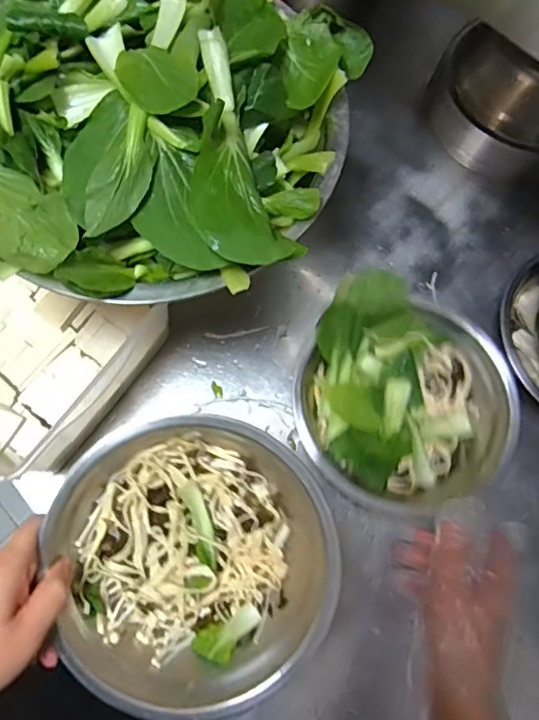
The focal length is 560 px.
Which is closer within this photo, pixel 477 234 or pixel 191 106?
pixel 191 106

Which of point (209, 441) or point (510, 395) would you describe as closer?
point (209, 441)

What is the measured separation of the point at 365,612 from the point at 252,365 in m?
0.246

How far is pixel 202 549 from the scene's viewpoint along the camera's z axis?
39.8 cm

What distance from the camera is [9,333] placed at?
0.513 meters

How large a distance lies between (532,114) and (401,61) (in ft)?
0.750

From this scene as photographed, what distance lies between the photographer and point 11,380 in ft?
1.642

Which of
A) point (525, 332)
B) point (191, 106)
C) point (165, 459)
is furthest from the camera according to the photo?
point (525, 332)

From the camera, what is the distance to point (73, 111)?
389 mm

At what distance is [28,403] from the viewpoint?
1.632 ft

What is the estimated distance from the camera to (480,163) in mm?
670

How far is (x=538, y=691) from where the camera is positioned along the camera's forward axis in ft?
1.709

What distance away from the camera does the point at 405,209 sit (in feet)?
2.039

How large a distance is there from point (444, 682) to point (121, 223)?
35.4cm

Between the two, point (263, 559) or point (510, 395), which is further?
point (510, 395)

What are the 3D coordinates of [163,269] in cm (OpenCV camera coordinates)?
(-7.7, -6.5, 38.9)

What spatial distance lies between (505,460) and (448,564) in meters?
0.139

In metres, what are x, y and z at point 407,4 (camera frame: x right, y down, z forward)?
(0.177, -0.460, 0.713)

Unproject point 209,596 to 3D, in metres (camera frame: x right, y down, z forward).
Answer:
(-0.045, 0.169, 0.410)

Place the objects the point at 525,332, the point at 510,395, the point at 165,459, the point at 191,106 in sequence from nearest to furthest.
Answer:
the point at 191,106 → the point at 165,459 → the point at 510,395 → the point at 525,332

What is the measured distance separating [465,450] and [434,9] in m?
0.558

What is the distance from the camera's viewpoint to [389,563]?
533 mm

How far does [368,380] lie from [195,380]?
0.168 metres
